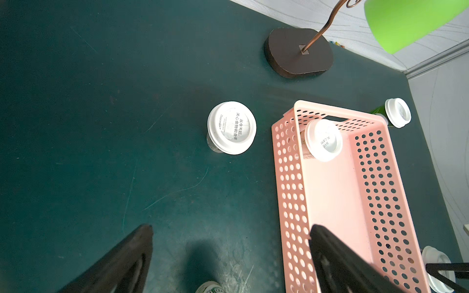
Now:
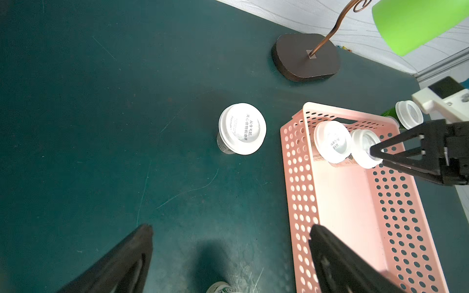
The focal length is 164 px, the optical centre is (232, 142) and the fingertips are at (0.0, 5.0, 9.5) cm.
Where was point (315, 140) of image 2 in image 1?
[306, 139]
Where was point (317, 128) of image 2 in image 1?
[308, 126]
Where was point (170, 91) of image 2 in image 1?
[157, 87]
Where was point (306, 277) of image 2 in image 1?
[295, 274]
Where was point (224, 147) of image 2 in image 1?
[213, 146]
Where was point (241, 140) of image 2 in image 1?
[231, 140]
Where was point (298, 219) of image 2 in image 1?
[288, 217]
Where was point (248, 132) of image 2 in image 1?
[238, 131]
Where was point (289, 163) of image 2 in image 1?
[279, 162]
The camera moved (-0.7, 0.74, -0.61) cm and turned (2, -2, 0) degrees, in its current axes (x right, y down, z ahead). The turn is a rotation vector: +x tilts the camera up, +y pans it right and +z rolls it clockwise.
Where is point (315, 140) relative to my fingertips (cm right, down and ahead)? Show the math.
In image 1: (306, 139)
Lens distortion: small
Corrected for the turn = (306, 139) rotated by (-2, 2, 0) degrees = (313, 145)
Shift in y = 145 − 140 = 5 px, too small to triangulate
Depth by eye ≈ 28.4 cm
Right of the camera = (x − centre x) × depth / focal length = (315 − 232) × 28.4 / 164 = 14.4 cm
Down from the camera = (y − centre y) × depth / focal length = (140 − 142) × 28.4 / 164 = -0.3 cm
Offset = (right, down, depth) − fingertips = (14.4, -0.3, 28.4) − (0.0, 5.0, 9.5) = (14.4, -5.3, 18.9) cm
Between the fingers? no
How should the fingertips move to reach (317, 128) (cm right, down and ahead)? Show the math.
In image 1: (308, 126)
Lens distortion: small
Corrected for the turn = (308, 126) rotated by (-2, 2, 0) degrees = (315, 132)
Shift in y = 132 − 128 = 4 px, too small to triangulate
Depth by eye ≈ 28.8 cm
Right of the camera ≈ 15.0 cm
Down from the camera ≈ -2.2 cm
Offset = (right, down, depth) − fingertips = (15.0, -2.2, 28.8) − (0.0, 5.0, 9.5) = (15.0, -7.2, 19.3) cm
Between the fingers? no
